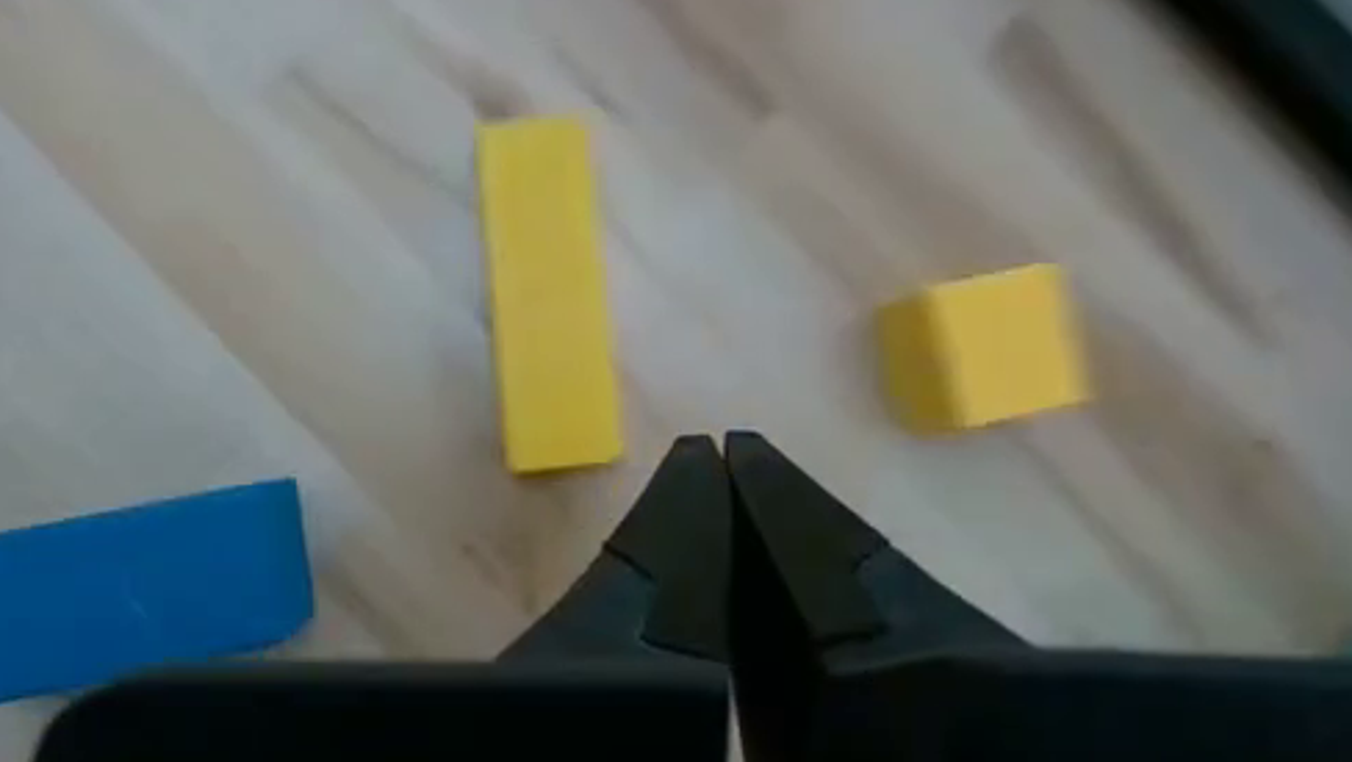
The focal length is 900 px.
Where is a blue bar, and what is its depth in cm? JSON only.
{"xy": [117, 591], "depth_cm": 16.1}
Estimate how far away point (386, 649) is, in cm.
19.1
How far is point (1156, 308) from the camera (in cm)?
22.1
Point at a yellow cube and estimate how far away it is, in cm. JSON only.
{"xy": [987, 347], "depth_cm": 18.3}
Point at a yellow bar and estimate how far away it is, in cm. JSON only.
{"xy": [547, 333], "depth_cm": 19.1}
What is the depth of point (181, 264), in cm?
19.8
